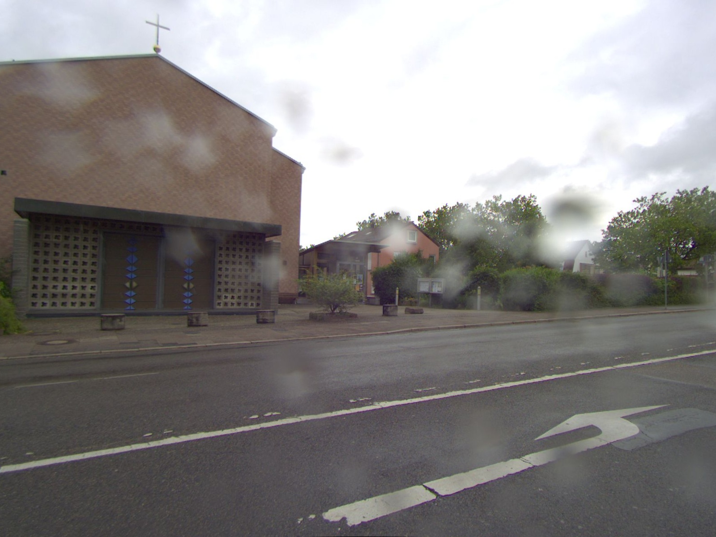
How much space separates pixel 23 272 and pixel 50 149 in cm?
703

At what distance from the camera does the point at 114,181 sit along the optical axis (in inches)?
826

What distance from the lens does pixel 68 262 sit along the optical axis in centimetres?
1693

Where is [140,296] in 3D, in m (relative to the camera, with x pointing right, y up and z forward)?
(-8.96, -1.09, 18.34)

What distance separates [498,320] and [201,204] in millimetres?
15877

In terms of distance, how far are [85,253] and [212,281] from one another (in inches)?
193

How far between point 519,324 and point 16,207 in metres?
17.6

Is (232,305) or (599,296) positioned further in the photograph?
(599,296)

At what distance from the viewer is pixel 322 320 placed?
48.4 ft

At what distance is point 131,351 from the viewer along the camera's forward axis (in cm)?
925

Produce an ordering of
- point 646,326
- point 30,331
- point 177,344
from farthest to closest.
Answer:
point 646,326 → point 30,331 → point 177,344

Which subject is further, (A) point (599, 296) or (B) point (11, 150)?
(A) point (599, 296)

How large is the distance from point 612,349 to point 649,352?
612mm

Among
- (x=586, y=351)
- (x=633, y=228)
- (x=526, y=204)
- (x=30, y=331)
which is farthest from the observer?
(x=526, y=204)

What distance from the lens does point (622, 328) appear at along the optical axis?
12.7m

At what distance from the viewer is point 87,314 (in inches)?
611

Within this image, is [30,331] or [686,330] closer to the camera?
[30,331]

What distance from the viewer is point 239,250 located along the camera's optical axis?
20.4 metres

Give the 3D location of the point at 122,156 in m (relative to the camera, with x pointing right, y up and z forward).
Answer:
(-11.19, 5.10, 21.19)

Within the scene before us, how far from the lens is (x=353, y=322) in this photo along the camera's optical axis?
47.7 ft

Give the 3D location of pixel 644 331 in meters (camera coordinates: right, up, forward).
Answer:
(7.82, -1.65, 11.90)

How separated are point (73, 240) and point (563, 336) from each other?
683 inches

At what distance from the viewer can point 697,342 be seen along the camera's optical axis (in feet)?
31.2
